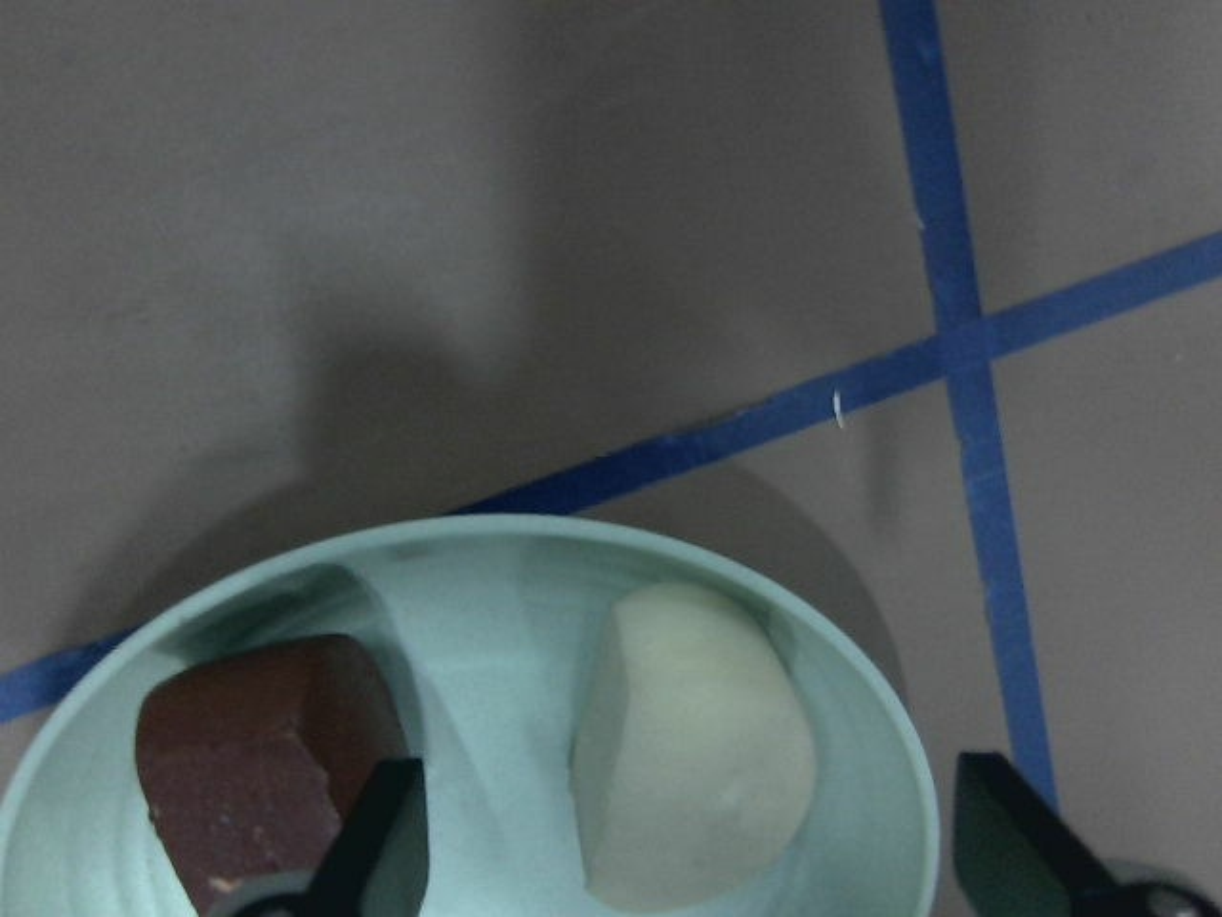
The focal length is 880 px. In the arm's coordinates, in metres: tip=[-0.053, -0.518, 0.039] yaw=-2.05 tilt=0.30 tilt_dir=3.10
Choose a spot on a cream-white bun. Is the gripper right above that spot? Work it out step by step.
Cream-white bun: at (690, 736)
Spot straight below the gripper: (684, 778)
Error right in the picture ~ 0.001 m
Error up in the picture ~ 0.009 m
Picture right, in the arm's axes = (cos(yaw), sin(yaw)) = (cos(-2.05), sin(-2.05)) = (-0.461, -0.887)
Picture up, in the arm's axes = (-sin(yaw), cos(yaw)) = (0.887, -0.461)
Move = error right * picture right + error up * picture up = 0.001 * (-0.461, -0.887) + 0.009 * (0.887, -0.461) = (0.008, -0.005) m
New position = tip + move = (-0.053, -0.518) + (0.008, -0.005) = (-0.045, -0.523) m
Distance to move = sqrt(0.008**2 + (-0.005)**2) = 0.009 m
Lined up (within 0.02 m)? 0.009 < 0.02, so yes
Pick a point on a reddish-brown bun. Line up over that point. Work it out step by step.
Reddish-brown bun: at (266, 765)
Spot straight below the gripper: (684, 778)
Error right in the picture ~ -0.071 m
Error up in the picture ~ 0.013 m
Picture right, in the arm's axes = (cos(yaw), sin(yaw)) = (cos(-2.05), sin(-2.05)) = (-0.461, -0.887)
Picture up, in the arm's axes = (-sin(yaw), cos(yaw)) = (0.887, -0.461)
Move = error right * picture right + error up * picture up = -0.071 * (-0.461, -0.887) + 0.013 * (0.887, -0.461) = (0.044, 0.057) m
New position = tip + move = (-0.053, -0.518) + (0.044, 0.057) = (-0.009, -0.461) m
Distance to move = sqrt(0.044**2 + 0.057**2) = 0.072 m
Lined up before the move (within 0.02 m)? 0.072 >= 0.02, so no
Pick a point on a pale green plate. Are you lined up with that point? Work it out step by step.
Pale green plate: at (495, 595)
Spot straight below the gripper: (684, 778)
Error right in the picture ~ -0.033 m
Error up in the picture ~ 0.020 m
Picture right, in the arm's axes = (cos(yaw), sin(yaw)) = (cos(-2.05), sin(-2.05)) = (-0.461, -0.887)
Picture up, in the arm's axes = (-sin(yaw), cos(yaw)) = (0.887, -0.461)
Move = error right * picture right + error up * picture up = -0.033 * (-0.461, -0.887) + 0.020 * (0.887, -0.461) = (0.033, 0.020) m
New position = tip + move = (-0.053, -0.518) + (0.033, 0.020) = (-0.020, -0.498) m
Distance to move = sqrt(0.033**2 + 0.020**2) = 0.039 m
Lined up (within 0.02 m)? 0.039 >= 0.02, so no
